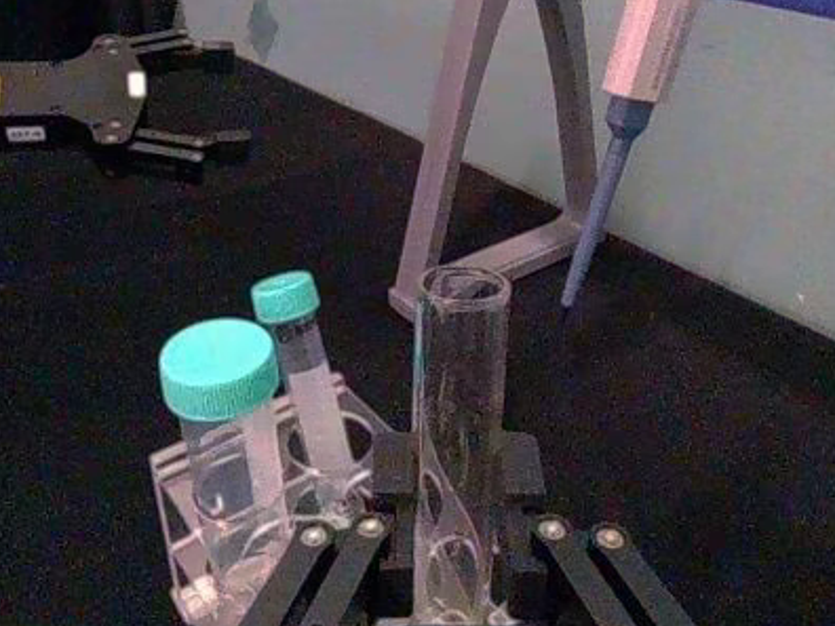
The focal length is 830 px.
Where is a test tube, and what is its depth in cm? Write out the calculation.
Location: (283, 298)
Endpoints: (276, 275), (349, 493)
Size in the image = sqrt((349 - 276)**2 + (493 - 275)**2) = 230 px
Actual size ~ 8.1 cm
Distance from the camera = focal length * actual size / size in the image = 830 * 8.1 / 230 = 29.2 cm
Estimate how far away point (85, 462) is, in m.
0.384
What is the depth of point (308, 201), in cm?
62.6
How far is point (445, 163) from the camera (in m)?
0.451
